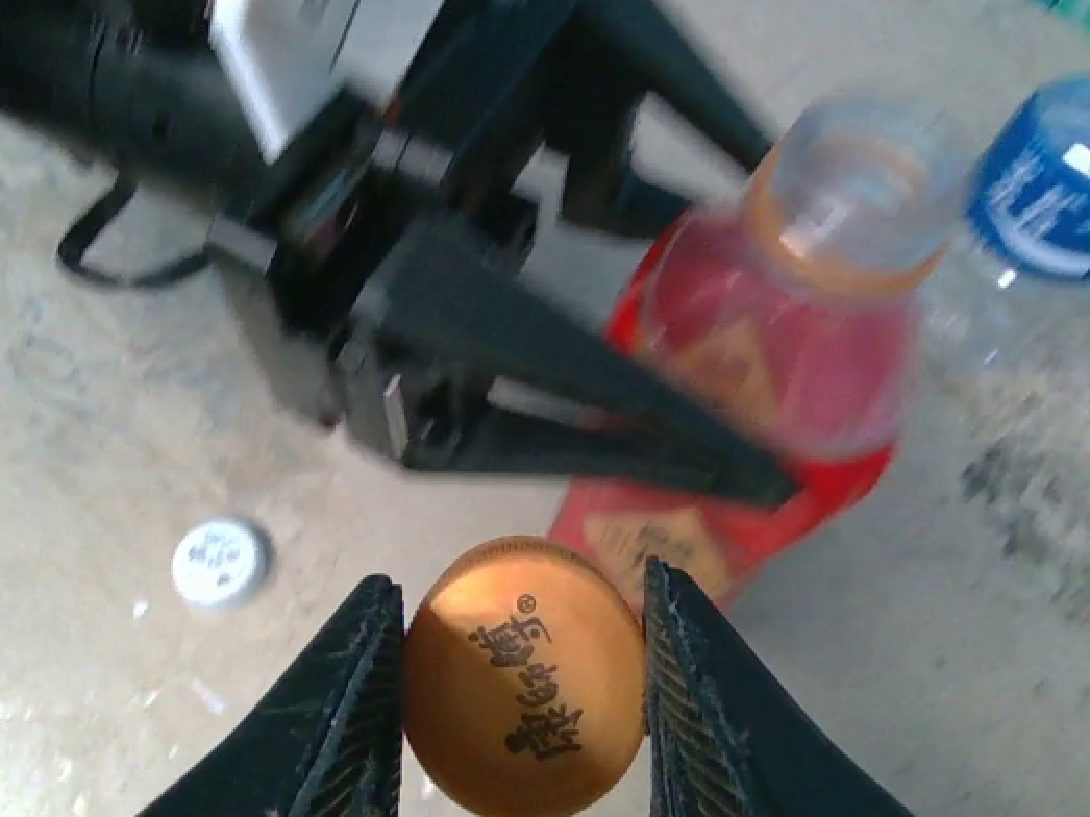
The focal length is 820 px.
### In a depth map from this camera where larger values mean farther, would the orange cap at (x=524, y=655) have a larger value than the white cap at (x=217, y=565)? Return JSON.
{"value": "no"}

### To push the white cap at (x=217, y=565) away from the orange cap at (x=524, y=655), should I put my hand on the right or left side of the white cap at (x=217, y=565), as seen from the camera? Return JSON.
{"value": "right"}

### If someone said the white cap at (x=217, y=565) is to the right of the orange cap at (x=524, y=655) in this photo, would they be right? Return JSON.
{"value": "no"}

### Pulled directly away from the camera, would the white cap at (x=217, y=565) lead the way ahead of the orange cap at (x=524, y=655)? Return JSON.
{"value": "yes"}

